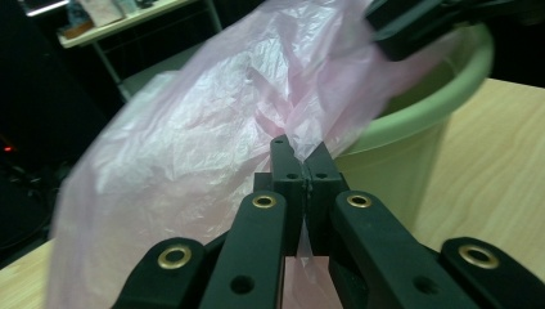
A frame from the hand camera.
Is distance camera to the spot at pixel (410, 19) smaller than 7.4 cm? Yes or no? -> No
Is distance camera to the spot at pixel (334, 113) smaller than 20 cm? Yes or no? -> Yes
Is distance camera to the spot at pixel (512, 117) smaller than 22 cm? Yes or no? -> No
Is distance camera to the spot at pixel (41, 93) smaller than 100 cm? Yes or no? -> No
